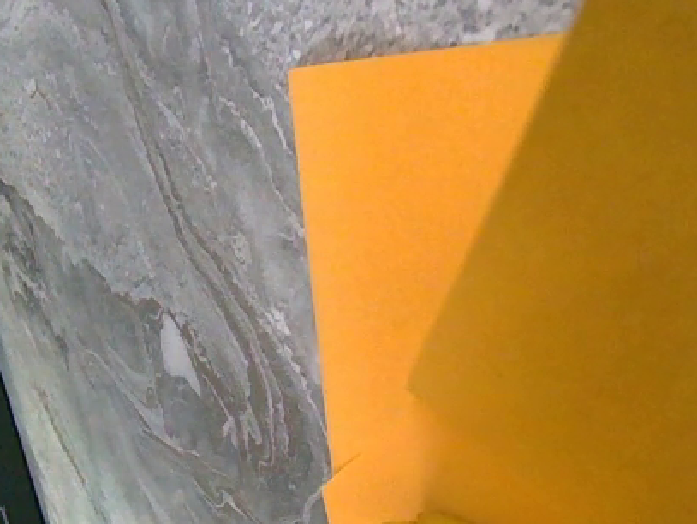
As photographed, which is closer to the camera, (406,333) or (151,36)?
(406,333)

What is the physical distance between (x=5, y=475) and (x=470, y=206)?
484 mm

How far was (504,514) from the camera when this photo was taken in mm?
78

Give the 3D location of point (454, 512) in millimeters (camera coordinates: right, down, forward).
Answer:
(14, 33, 85)

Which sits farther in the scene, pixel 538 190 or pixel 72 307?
pixel 72 307

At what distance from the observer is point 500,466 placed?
0.251ft

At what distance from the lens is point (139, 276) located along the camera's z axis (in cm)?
17.3

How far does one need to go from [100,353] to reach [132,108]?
105 mm

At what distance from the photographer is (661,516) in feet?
0.198

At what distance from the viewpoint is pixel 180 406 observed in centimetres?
17.1

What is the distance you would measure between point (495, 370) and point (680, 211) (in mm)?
29

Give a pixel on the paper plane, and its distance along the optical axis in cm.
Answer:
(401,281), 8.4 cm

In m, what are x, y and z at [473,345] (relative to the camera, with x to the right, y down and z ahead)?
(0.014, 0.010, 0.076)

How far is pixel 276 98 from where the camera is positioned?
0.101 meters

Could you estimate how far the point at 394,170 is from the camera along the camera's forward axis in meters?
0.081

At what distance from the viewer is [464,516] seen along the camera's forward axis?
84 mm

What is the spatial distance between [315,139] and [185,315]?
0.241 ft
